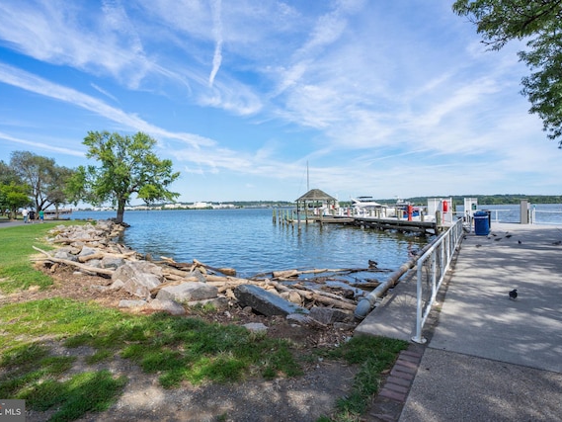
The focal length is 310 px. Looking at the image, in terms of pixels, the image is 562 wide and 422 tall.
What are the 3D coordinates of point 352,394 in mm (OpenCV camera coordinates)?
(673, 1739, 2938)

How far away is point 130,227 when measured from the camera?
47071 millimetres

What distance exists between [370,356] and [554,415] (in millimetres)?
1642

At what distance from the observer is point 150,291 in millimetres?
7478

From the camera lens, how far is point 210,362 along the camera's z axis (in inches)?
141

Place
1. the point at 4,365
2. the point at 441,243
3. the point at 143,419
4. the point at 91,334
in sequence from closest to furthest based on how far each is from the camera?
the point at 143,419 → the point at 4,365 → the point at 91,334 → the point at 441,243

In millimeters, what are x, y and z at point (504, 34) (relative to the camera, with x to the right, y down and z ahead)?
(5476, -4341, 7714)

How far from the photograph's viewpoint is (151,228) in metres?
44.2

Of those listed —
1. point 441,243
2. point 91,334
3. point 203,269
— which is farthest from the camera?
point 203,269

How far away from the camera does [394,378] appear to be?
322 centimetres

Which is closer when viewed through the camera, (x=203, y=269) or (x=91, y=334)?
(x=91, y=334)

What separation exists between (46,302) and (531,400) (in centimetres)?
741

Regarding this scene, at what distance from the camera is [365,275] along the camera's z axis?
500 inches

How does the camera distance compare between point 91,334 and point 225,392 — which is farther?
point 91,334

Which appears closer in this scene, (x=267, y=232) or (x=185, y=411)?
(x=185, y=411)

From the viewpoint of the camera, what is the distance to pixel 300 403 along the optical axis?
113 inches

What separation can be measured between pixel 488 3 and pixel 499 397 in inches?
335

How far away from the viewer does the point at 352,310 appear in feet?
23.1

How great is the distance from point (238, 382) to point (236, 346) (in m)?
0.82

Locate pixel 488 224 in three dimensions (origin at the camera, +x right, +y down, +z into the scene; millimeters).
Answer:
(10183, 676, 15417)

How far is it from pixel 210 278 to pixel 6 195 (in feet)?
155

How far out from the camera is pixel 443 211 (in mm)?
23277

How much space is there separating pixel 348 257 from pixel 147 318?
44.9 ft
